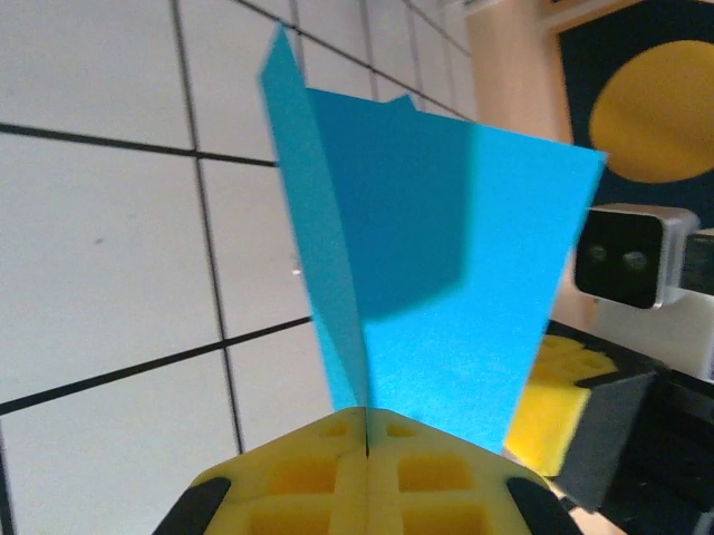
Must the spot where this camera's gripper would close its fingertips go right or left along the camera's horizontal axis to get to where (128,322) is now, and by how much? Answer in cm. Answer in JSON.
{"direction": "left", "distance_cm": 10.0}

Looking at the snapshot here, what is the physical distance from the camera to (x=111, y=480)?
17.8cm

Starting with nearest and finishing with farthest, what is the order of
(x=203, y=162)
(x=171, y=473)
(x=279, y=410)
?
(x=171, y=473)
(x=203, y=162)
(x=279, y=410)

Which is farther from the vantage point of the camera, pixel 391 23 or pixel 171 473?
pixel 391 23

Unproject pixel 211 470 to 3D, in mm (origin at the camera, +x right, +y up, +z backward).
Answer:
(-22, -31, -67)

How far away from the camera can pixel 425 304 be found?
0.362ft

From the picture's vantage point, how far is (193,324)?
217 mm

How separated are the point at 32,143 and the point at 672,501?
274 mm

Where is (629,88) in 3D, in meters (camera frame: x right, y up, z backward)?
(0.371, 0.245, -0.590)

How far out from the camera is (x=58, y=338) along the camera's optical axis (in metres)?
0.168

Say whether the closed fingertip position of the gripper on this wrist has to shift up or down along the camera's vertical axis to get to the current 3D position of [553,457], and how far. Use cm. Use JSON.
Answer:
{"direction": "down", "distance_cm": 3.0}

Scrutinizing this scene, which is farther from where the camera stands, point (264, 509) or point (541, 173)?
point (541, 173)

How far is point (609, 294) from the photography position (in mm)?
200

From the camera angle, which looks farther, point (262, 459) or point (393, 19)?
point (393, 19)

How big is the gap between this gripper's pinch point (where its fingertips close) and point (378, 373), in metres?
0.022

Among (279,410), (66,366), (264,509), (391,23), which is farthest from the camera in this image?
(391,23)

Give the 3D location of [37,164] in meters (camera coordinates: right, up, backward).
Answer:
(-0.122, 0.041, -0.168)

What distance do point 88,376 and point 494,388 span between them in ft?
0.510

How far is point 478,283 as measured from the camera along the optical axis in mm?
110

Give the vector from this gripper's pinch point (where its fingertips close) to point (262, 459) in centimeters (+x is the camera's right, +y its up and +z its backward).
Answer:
(-1.6, 0.4, 2.4)

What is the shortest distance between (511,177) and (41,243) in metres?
0.169

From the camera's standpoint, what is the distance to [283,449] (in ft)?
0.238

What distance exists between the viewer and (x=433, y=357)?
11.6cm

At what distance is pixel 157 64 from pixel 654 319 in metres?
0.261

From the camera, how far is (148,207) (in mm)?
204

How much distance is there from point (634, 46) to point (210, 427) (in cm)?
68.9

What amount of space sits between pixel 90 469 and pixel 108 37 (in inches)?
7.29
